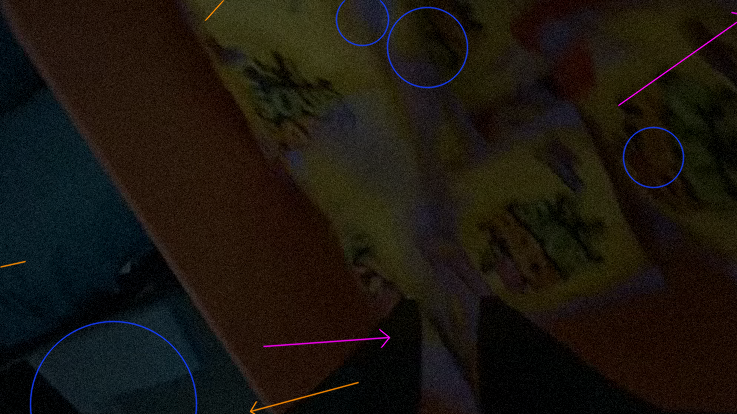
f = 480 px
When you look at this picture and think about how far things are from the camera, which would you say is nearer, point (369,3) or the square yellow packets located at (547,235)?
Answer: Point (369,3).
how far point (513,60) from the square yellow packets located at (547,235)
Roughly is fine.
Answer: About 0.06m.
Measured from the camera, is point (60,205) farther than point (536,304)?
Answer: Yes.
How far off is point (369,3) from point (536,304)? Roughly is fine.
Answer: About 0.11m.
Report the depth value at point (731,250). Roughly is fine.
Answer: About 0.11m.
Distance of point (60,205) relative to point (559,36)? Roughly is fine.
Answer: About 0.53m.
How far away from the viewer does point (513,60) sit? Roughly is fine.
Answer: About 0.15m.
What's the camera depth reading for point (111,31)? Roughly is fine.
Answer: About 0.14m.
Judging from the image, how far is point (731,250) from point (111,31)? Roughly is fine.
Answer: About 0.18m.
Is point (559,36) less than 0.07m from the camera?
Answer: No.
